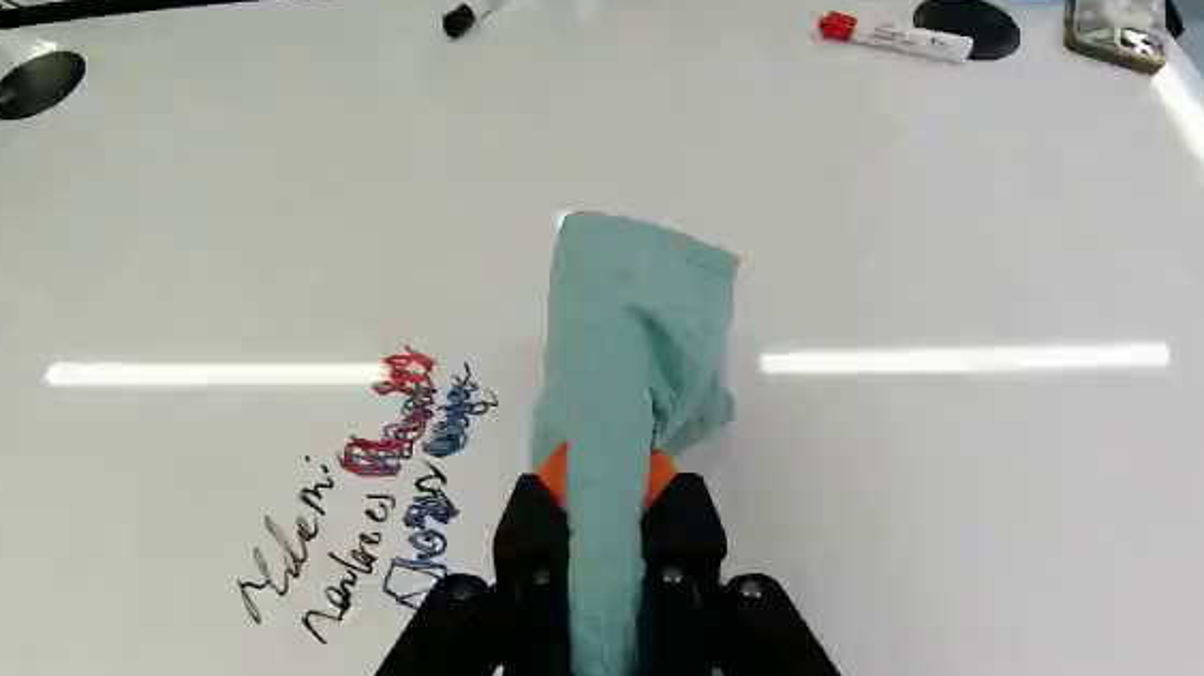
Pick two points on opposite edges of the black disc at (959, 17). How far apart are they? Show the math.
True span ≈ 8.5 cm
Opposite edges: (929, 0), (1013, 50)
Span in the image = sqrt((1013 - 929)^2 + (50 - 0)^2) = 98 px
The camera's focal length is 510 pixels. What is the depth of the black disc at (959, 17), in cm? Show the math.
Depth = focal length * true span / span in the image = 510 * 8.5 / 98 = 44.2 cm
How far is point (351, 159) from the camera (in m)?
0.390
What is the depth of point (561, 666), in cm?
10.6
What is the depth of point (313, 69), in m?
0.432
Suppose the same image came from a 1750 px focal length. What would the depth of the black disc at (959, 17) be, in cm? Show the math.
Depth = focal length * true span / span in the image = 1750 * 8.5 / 98 = 151.8 cm
